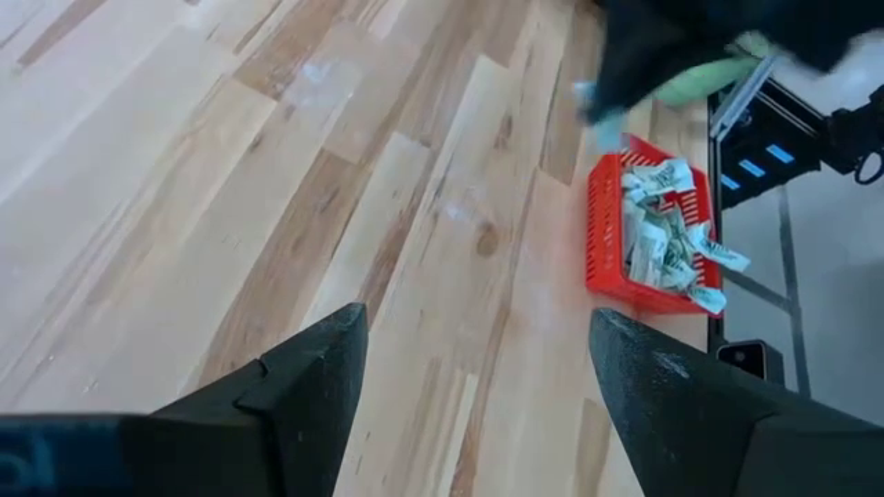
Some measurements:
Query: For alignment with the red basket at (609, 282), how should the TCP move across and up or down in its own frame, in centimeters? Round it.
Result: 12 centimeters to the right; 9 centimeters down
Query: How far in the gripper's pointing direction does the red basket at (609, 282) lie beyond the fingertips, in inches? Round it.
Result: roughly 9 inches
